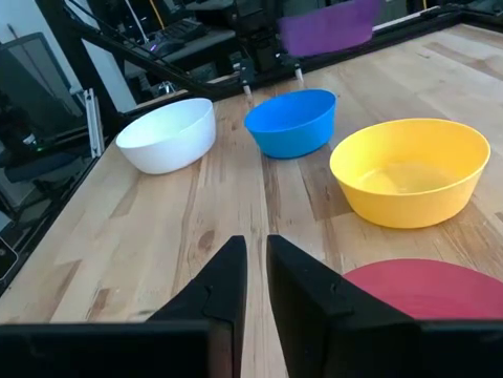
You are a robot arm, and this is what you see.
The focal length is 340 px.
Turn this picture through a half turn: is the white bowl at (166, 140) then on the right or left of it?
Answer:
Right.
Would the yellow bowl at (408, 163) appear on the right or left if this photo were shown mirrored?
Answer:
Left.
